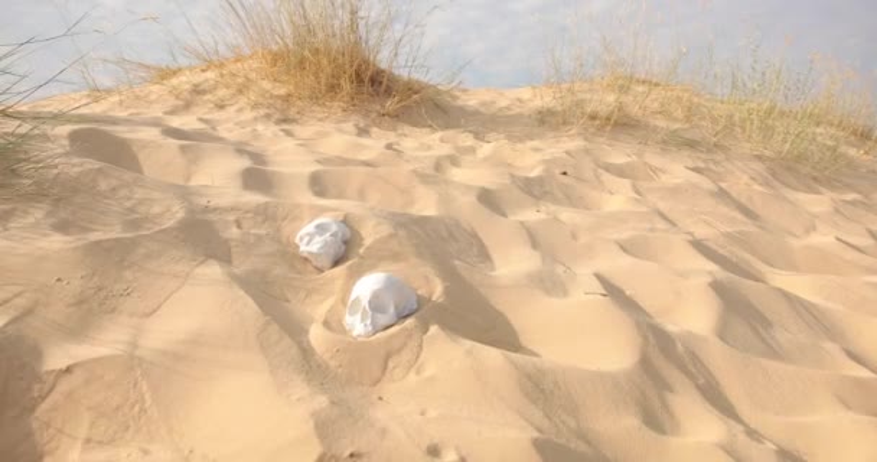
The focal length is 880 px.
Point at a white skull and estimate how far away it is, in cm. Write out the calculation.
Position in the image: (378, 303)
Edge pixels: (345, 324), (407, 286)
Size in pixels = sqrt((407 - 345)^2 + (324 - 286)^2) = 73 px
True size: about 17.0 cm
Depth = focal length * true size / size in pixels = 880 * 17.0 / 73 = 204.9 cm
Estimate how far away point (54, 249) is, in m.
2.085
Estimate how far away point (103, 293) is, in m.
2.017
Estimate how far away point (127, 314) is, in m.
1.983
